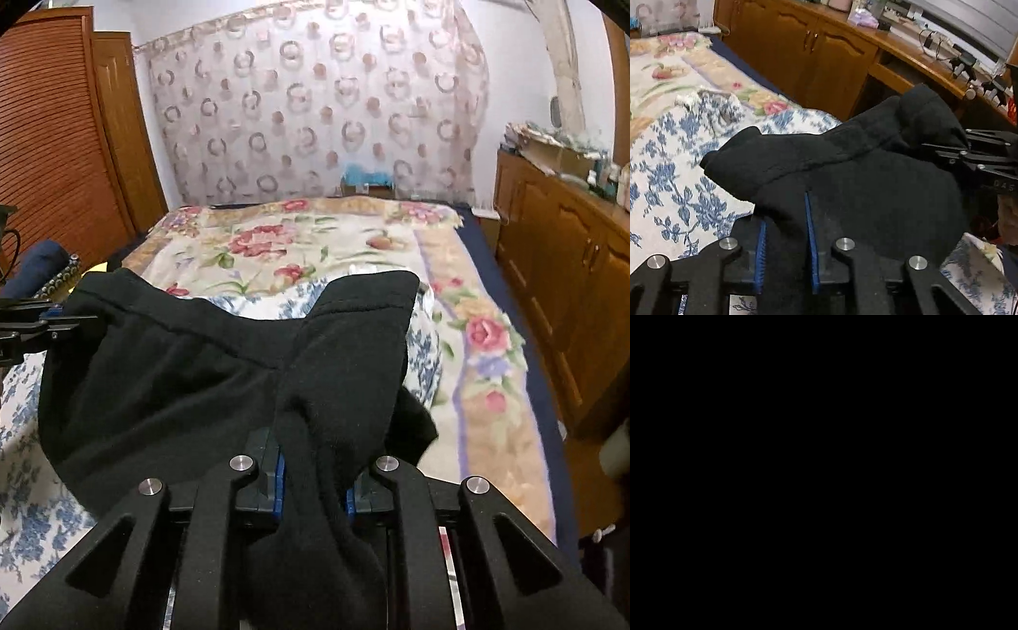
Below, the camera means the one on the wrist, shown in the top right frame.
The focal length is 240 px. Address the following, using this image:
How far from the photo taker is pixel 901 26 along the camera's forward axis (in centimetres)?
118.6

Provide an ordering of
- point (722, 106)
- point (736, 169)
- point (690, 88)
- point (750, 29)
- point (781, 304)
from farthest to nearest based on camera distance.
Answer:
point (750, 29) → point (690, 88) → point (722, 106) → point (736, 169) → point (781, 304)

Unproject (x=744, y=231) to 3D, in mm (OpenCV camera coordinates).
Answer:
(-30, 29, 88)

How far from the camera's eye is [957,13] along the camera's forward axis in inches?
40.26

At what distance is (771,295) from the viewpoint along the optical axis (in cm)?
10.0

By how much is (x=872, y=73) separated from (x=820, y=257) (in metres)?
1.078

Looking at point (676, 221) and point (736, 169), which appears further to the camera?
point (676, 221)

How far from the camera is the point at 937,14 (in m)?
1.094

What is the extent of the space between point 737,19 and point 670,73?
999 mm

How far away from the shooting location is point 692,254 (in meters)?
0.153

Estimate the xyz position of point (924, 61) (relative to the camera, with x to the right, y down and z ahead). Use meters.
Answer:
(0.478, -0.428, 0.982)

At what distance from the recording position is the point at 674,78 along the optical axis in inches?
25.73

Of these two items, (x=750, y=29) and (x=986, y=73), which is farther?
(x=750, y=29)

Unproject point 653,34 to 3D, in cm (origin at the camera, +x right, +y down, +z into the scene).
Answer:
(-110.5, -81.6, 113.8)

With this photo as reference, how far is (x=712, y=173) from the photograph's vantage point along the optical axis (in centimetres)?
12.2

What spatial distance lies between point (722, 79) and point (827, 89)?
2.009ft

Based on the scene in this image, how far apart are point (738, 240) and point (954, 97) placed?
3.425 feet

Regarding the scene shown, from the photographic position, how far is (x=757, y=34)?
4.410 ft

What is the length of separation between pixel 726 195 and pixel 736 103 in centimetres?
46.2

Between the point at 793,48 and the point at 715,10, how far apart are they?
920mm

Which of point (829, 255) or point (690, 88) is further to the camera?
point (690, 88)

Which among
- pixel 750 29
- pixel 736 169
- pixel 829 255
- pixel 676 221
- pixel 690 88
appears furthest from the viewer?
pixel 750 29

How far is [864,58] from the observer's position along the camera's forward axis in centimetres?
102.8
